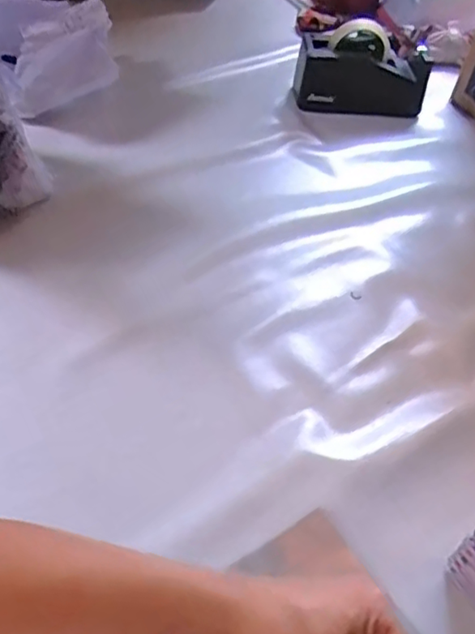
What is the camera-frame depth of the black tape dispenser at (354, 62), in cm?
90.2
